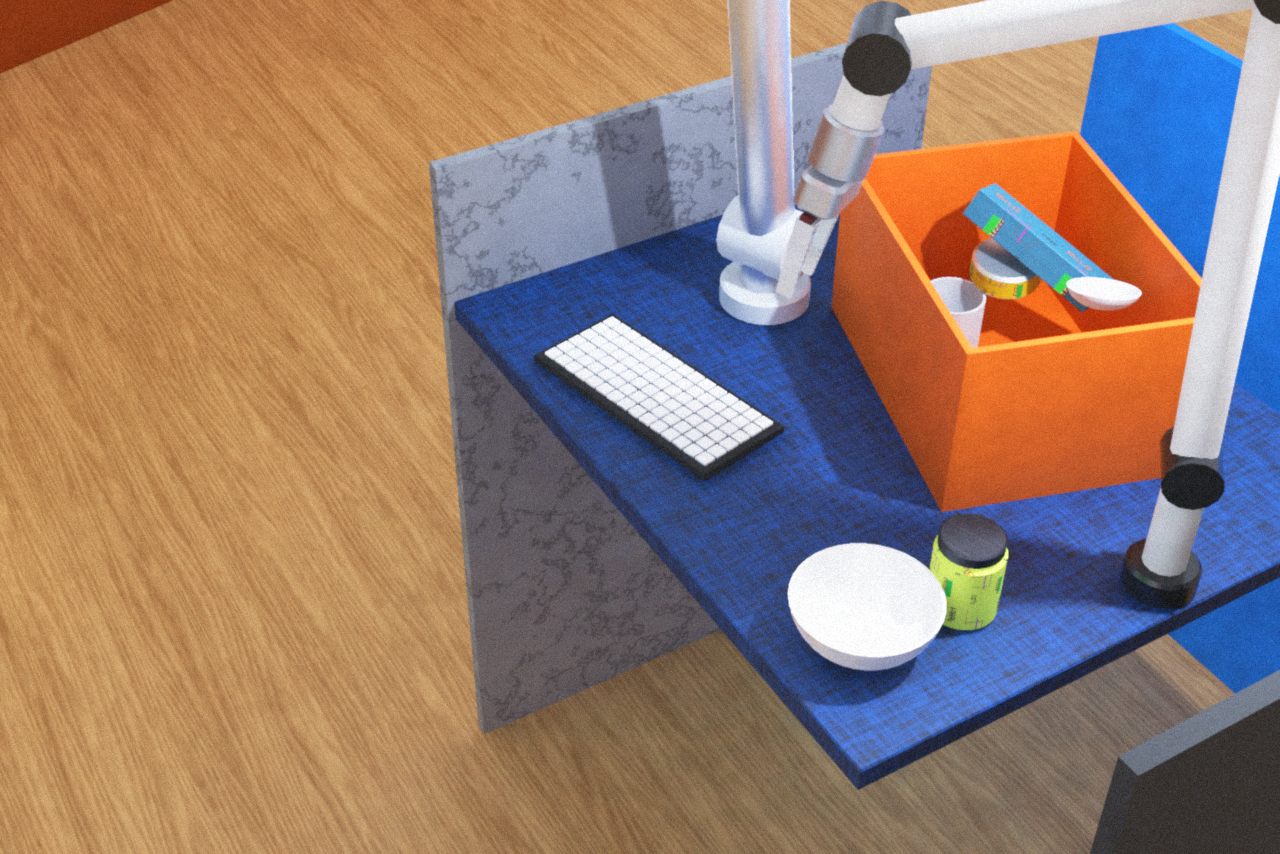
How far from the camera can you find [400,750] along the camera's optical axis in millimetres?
2672

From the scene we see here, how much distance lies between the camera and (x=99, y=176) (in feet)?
13.17

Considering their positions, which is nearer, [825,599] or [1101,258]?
[825,599]

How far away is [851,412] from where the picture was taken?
6.509 ft

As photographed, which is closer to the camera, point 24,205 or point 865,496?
point 865,496

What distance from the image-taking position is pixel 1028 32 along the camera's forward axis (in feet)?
4.59

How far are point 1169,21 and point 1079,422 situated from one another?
553 millimetres

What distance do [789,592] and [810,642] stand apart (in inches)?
2.31

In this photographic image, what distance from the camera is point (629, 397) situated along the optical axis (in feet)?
6.49

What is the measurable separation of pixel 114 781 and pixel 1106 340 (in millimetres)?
1711

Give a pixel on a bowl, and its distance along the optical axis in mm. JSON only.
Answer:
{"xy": [866, 605], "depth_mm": 1731}

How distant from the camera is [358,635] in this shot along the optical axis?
286.4cm

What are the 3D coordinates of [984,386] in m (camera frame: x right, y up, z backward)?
(0.361, 0.042, -1.743)

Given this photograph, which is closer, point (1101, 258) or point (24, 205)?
point (1101, 258)

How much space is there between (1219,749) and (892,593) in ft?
1.75

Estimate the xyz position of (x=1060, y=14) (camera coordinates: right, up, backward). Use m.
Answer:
(0.349, 0.343, -1.384)

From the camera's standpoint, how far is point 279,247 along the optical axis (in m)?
3.78

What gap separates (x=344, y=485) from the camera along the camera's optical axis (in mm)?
3161
